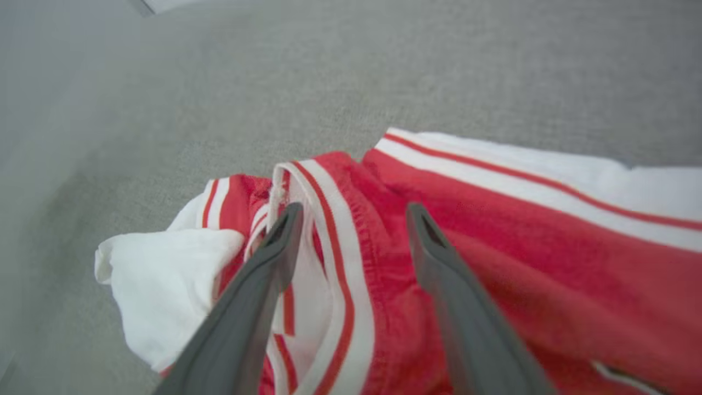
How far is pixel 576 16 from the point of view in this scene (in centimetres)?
16.3

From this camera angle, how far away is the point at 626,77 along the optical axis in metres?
0.136

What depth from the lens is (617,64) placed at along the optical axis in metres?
0.141

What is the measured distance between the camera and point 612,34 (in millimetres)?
150

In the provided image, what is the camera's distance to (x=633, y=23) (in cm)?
15.0

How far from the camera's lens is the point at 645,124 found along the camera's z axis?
0.124 m

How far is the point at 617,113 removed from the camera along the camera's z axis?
12.7cm

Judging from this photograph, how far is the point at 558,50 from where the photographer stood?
0.154 metres
